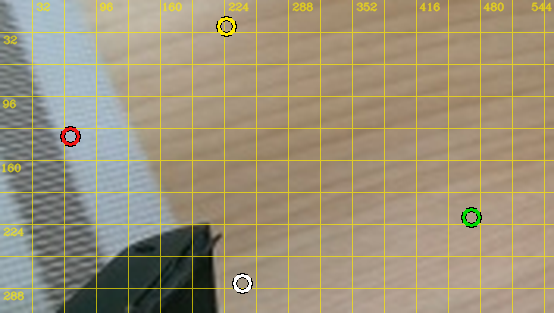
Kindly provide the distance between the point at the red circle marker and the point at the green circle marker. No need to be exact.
9 cm

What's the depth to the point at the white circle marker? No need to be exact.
14 cm

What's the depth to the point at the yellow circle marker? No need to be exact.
18 cm

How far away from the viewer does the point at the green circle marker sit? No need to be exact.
15 cm

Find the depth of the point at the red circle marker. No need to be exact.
16 cm

